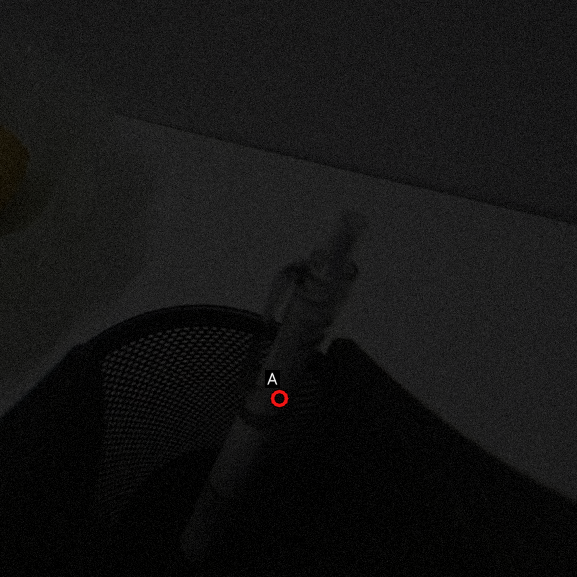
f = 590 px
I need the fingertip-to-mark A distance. around 17 millimeters
